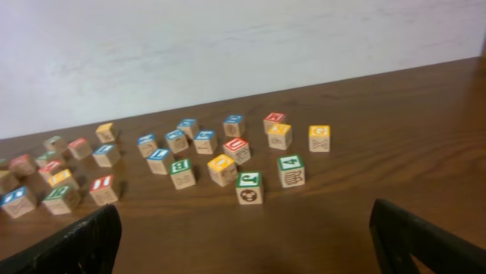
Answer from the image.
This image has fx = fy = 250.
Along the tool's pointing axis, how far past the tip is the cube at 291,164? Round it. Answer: 8 in.
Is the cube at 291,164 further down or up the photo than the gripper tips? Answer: Up.
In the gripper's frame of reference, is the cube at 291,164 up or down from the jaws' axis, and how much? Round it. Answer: 4 in down.
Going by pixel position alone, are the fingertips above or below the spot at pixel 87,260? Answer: Above.
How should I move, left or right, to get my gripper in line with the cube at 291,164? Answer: Right.
